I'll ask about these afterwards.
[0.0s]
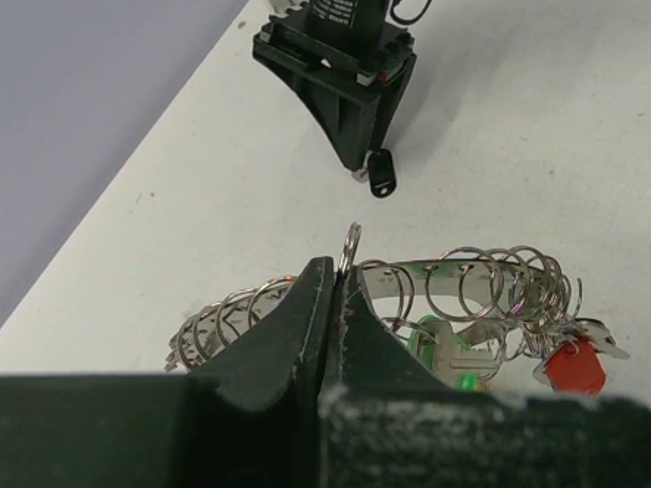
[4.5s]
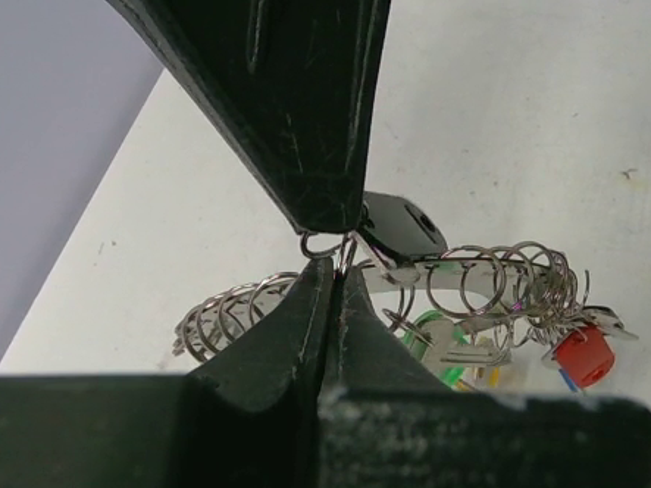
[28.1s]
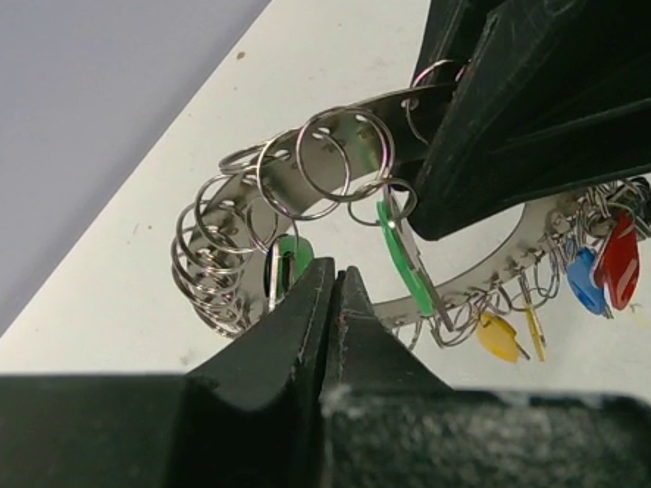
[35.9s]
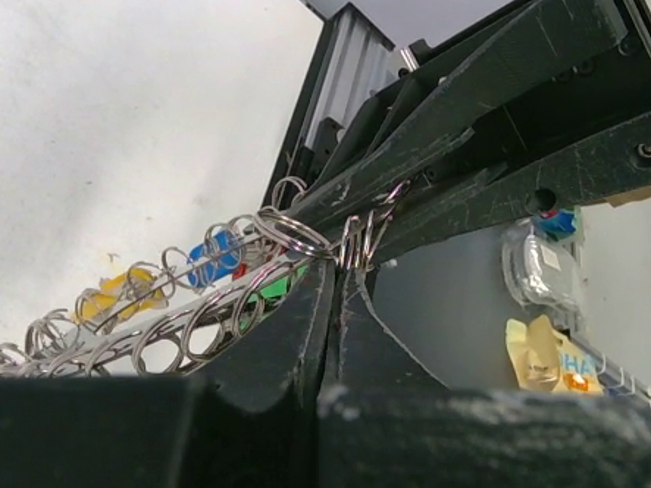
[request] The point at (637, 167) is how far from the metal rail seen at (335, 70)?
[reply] The metal rail seen at (335, 70) and the point at (637, 167) are 58.2 centimeters apart.
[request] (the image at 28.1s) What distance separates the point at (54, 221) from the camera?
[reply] The camera is separated from the point at (54, 221) by 69.0 centimeters.
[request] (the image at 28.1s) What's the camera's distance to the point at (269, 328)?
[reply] The distance between the lens and the point at (269, 328) is 10.0 centimeters.
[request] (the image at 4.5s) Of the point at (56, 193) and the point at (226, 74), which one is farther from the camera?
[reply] When the point at (226, 74) and the point at (56, 193) are compared by camera distance, the farther is the point at (56, 193).
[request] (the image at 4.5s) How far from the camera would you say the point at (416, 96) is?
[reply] The camera sees the point at (416, 96) at a depth of 47.5 centimeters.
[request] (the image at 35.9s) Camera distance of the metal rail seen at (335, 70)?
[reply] The metal rail seen at (335, 70) lies at roughly 71.2 centimeters from the camera.
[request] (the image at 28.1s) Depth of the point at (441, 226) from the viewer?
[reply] Seen from the camera, the point at (441, 226) lies at a depth of 15.7 centimeters.
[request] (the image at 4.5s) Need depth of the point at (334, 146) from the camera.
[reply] From where the picture was taken, the point at (334, 146) is about 11.3 centimeters away.
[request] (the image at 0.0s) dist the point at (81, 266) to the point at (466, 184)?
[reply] The vector from the point at (81, 266) to the point at (466, 184) has a length of 42.3 centimeters.
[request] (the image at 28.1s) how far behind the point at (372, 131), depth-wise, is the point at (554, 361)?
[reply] Subtracting the depth of the point at (372, 131) from that of the point at (554, 361) gives 27.5 centimeters.
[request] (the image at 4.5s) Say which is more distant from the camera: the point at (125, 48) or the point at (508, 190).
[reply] Of the point at (125, 48) and the point at (508, 190), the more remote from the camera is the point at (125, 48).
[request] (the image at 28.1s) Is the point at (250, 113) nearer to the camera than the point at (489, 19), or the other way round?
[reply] The nearer to the camera, of the point at (489, 19) and the point at (250, 113), is the point at (489, 19).
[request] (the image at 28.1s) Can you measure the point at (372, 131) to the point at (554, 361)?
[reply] Straight-line distance, the point at (372, 131) to the point at (554, 361): 33.6 centimeters.
